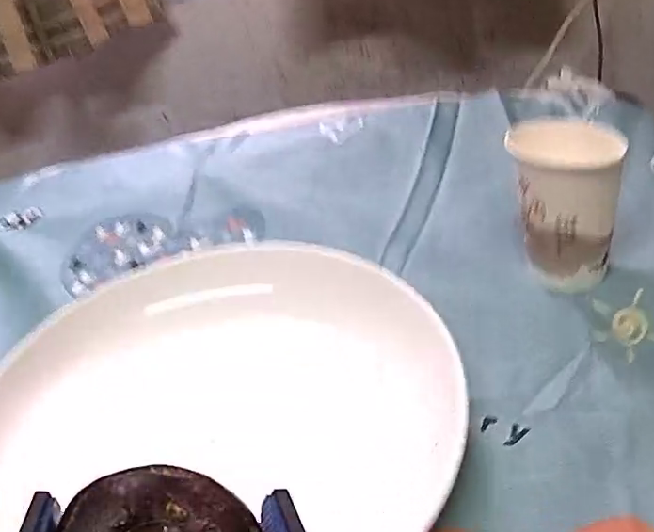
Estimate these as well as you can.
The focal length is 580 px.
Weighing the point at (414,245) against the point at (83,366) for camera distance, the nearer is the point at (83,366).
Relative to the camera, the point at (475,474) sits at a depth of 0.239 m.
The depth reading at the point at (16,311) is 0.397 m.
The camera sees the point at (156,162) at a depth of 0.551 m.
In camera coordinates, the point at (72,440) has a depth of 0.278 m.
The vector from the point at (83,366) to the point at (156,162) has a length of 0.285 m.
